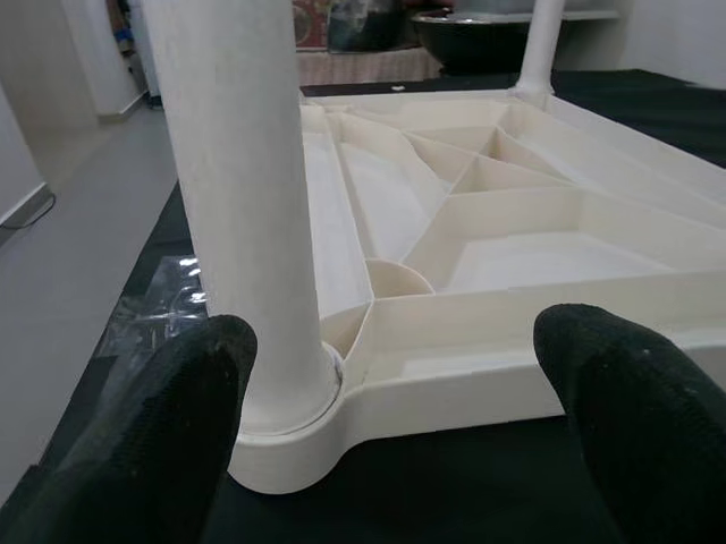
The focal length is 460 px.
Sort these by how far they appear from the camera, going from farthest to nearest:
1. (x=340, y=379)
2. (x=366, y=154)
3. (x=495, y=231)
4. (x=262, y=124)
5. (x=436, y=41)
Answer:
(x=436, y=41) → (x=366, y=154) → (x=495, y=231) → (x=340, y=379) → (x=262, y=124)

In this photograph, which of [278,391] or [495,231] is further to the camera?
[495,231]

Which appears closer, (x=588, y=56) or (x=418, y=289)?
(x=418, y=289)

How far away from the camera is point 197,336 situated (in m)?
0.085

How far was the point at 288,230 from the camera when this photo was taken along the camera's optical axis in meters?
0.141

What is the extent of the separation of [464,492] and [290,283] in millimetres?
102

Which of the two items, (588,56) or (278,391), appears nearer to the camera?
(278,391)

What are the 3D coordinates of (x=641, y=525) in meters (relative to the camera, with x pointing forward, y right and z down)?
(0.069, 0.041, 0.038)

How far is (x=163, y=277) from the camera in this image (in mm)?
323

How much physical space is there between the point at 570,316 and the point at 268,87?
0.094m

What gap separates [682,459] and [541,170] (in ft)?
1.254

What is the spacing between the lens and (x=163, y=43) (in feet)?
0.385

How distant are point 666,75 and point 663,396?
3.390ft

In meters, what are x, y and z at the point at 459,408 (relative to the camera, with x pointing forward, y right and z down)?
(0.183, 0.036, 0.055)

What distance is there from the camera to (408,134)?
0.463 metres

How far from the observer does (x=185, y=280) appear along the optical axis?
1.028 feet

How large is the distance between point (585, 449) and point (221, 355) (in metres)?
0.068

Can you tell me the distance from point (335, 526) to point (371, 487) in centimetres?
1.9

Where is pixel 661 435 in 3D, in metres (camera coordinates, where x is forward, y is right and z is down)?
(0.066, 0.042, 0.024)

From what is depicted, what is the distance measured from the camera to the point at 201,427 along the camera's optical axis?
0.243 ft

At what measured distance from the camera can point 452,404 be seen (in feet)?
0.596

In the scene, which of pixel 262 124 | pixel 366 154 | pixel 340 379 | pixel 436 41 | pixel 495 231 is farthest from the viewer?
pixel 436 41

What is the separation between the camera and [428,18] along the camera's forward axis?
100.5 centimetres
